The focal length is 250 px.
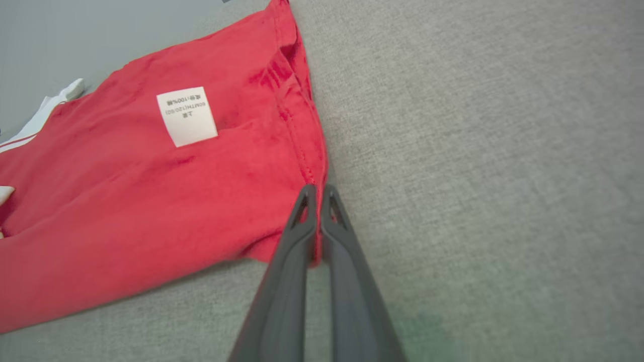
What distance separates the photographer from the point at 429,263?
0.314 ft

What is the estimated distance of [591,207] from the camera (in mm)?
87

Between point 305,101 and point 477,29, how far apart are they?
0.108 m

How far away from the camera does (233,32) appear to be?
209mm

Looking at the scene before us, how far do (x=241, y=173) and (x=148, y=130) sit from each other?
97 millimetres

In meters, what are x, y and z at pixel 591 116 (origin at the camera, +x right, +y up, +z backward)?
(0.116, 0.026, -0.099)

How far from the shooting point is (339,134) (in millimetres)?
132

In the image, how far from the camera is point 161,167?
0.142 metres

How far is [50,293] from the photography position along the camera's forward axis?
132mm

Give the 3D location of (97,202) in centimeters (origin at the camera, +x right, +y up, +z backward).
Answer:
(-13.3, -1.5, -14.3)

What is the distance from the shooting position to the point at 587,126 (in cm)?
9.8

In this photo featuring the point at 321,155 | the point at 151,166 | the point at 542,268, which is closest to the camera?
the point at 542,268

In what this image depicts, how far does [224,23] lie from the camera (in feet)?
0.811

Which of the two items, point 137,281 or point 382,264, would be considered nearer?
point 382,264

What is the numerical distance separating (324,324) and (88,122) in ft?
0.810

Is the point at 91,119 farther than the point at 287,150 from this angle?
Yes

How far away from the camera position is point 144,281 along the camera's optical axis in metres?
0.122

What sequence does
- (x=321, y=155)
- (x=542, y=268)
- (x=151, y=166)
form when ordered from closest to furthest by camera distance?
(x=542, y=268) < (x=321, y=155) < (x=151, y=166)

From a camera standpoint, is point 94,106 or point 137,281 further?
point 94,106

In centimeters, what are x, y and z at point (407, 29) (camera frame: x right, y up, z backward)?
(5.5, 9.5, -15.5)

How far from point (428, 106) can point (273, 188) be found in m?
0.089

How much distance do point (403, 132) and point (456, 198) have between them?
0.131 feet

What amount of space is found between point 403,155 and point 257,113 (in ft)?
0.300
